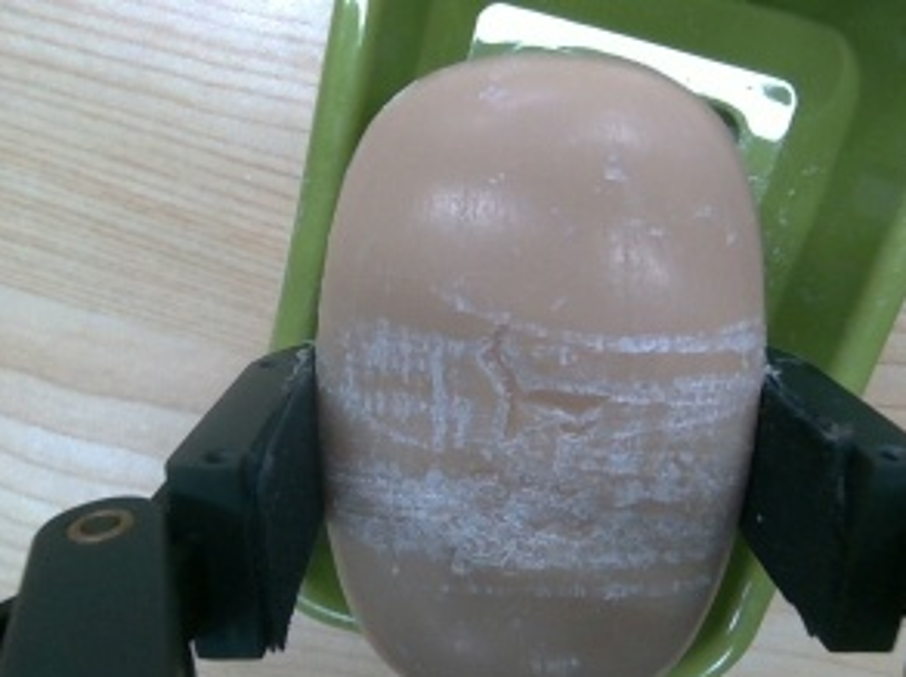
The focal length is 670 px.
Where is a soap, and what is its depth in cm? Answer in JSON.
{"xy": [542, 332], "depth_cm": 6.9}
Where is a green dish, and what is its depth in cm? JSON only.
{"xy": [848, 85], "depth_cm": 11.4}
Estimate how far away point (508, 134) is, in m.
0.069
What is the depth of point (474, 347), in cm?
7.1
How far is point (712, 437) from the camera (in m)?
0.077
